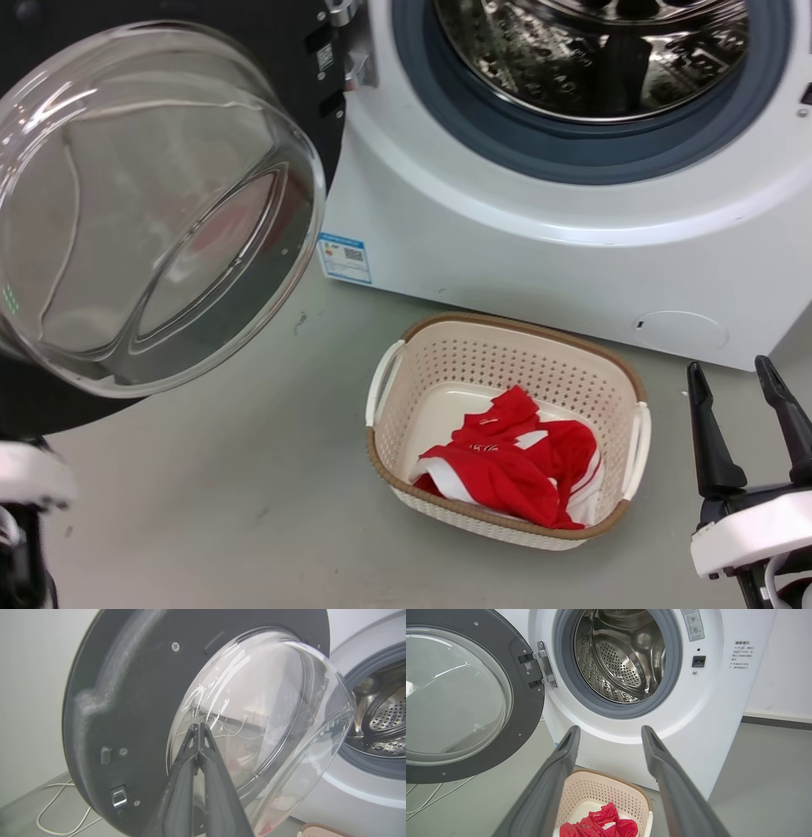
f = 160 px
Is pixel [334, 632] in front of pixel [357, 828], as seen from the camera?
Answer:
yes
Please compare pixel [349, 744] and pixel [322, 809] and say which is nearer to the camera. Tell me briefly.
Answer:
Should be pixel [349, 744].
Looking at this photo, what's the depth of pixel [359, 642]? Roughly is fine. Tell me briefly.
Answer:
13 inches.
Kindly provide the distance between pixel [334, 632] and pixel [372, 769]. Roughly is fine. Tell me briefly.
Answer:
15 inches or so.
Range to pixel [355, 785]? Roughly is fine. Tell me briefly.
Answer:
17 inches from the camera.
